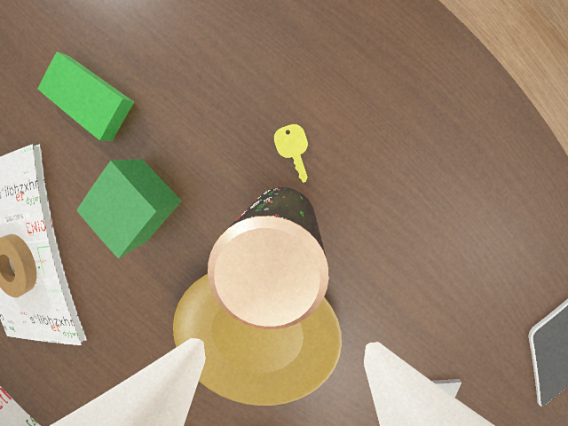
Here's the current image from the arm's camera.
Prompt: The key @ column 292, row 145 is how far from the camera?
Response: 252 mm

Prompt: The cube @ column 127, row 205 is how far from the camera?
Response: 216 mm

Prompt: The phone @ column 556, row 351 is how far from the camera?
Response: 269 mm

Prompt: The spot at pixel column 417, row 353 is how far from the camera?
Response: 283 mm

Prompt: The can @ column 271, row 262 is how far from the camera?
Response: 132 mm

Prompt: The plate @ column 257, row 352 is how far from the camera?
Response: 285 mm

